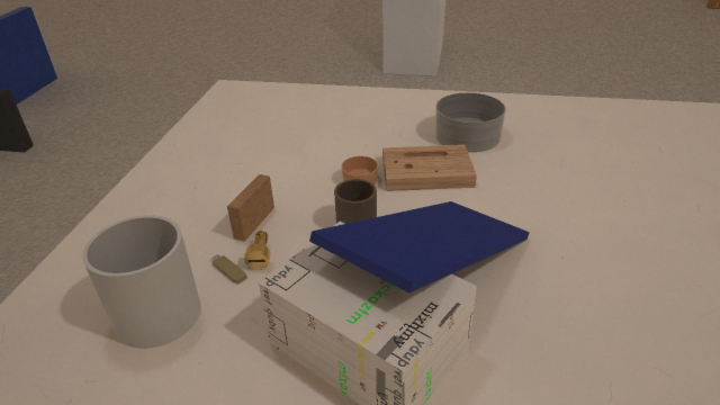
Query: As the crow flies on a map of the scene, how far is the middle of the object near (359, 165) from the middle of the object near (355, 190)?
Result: 3 inches
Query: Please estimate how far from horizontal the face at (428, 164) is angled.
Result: 0°
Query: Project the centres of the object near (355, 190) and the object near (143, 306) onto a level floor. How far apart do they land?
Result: 8 inches
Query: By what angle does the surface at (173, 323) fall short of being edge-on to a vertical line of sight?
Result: 1°
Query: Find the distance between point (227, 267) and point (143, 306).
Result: 4 inches
